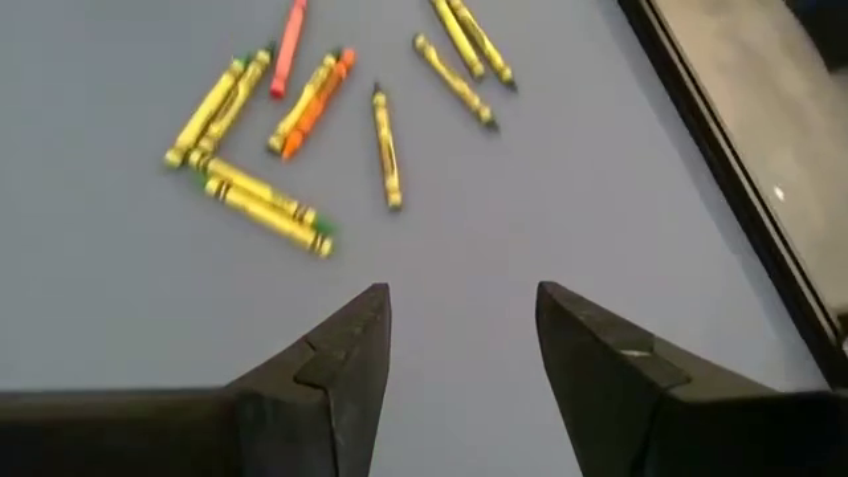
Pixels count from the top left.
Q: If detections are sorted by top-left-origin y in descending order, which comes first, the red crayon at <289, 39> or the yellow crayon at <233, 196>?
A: the yellow crayon
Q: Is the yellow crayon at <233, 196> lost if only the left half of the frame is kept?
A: no
